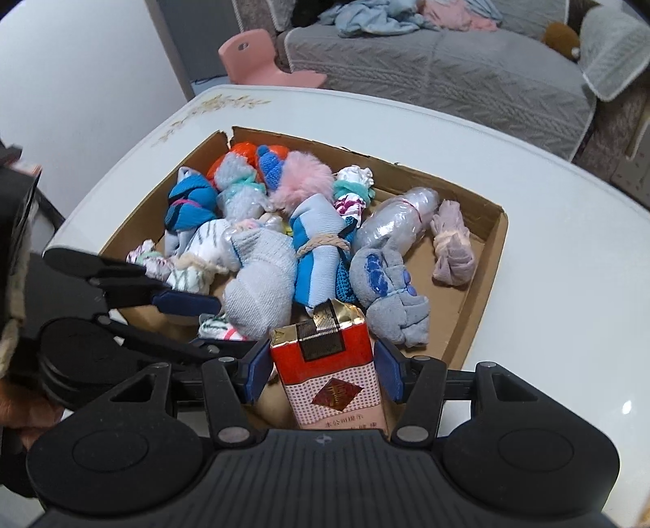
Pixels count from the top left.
Prompt: depth of the spot at pixel [408, 297]
A rough figure will do. Reply in plain English.
Response: The camera is separated from the spot at pixel [408, 297] by 18 centimeters.

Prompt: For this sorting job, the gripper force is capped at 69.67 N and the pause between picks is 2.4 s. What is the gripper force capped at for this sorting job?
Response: The gripper force is capped at 69.67 N.

Prompt: Out of the spot at pixel [557, 320] and the spot at pixel [166, 185], which is closer in? Reply in plain English.
Response: Of the two, the spot at pixel [557, 320] and the spot at pixel [166, 185], the one nearest the camera is the spot at pixel [557, 320].

Prompt: camera to the grey-and-blue sock roll @ [390, 301] distance pls
A rough figure will do. Reply in plain English.
Response: Measured from the camera, the grey-and-blue sock roll @ [390, 301] is 18 centimeters away.

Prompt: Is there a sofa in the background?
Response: Yes, there is.

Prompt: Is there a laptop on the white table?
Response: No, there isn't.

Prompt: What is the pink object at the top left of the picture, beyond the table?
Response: It is a small pink chair.

Prompt: Please tell me whether the spot at pixel [370, 314] or the spot at pixel [367, 371] is farther from the camera. Reply in plain English.
Response: Between the spot at pixel [370, 314] and the spot at pixel [367, 371], the one lying at greater depth is the spot at pixel [370, 314].

